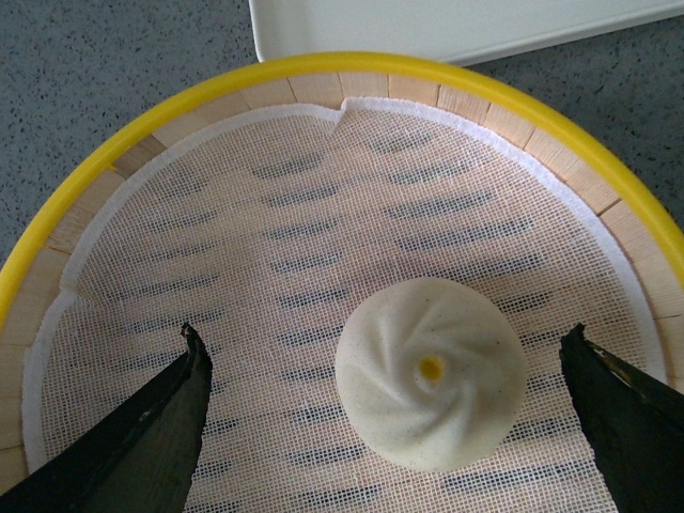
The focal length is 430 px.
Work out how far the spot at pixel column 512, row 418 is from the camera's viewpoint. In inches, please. 4.6
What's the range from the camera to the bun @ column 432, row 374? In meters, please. 0.112
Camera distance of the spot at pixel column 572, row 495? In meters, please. 0.128
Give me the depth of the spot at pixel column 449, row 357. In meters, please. 0.113
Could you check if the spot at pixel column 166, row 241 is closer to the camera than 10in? yes
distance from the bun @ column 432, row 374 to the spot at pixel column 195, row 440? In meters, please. 0.060
